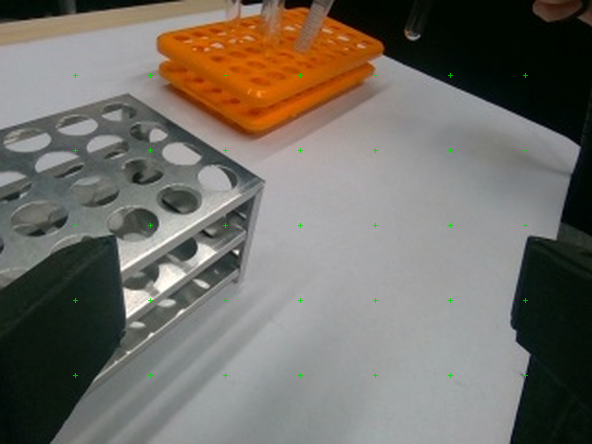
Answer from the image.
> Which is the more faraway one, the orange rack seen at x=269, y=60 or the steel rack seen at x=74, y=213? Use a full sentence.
As for the orange rack seen at x=269, y=60 and the steel rack seen at x=74, y=213, the farther away is the orange rack.
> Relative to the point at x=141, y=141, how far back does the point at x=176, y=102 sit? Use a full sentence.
Along the depth axis, the point at x=176, y=102 lies beyond the point at x=141, y=141 by 17.4 cm.
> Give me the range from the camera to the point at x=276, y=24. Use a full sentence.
The distance from the camera to the point at x=276, y=24 comes out to 38.8 cm.
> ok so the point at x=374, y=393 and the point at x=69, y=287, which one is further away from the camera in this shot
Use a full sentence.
When the point at x=374, y=393 and the point at x=69, y=287 are compared by camera distance, the farther is the point at x=374, y=393.
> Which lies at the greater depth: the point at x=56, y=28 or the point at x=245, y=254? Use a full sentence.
Of the two, the point at x=56, y=28 and the point at x=245, y=254, the farther is the point at x=56, y=28.
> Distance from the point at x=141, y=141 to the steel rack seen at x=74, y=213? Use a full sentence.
As the crow flies, the steel rack seen at x=74, y=213 to the point at x=141, y=141 is 5.6 cm.
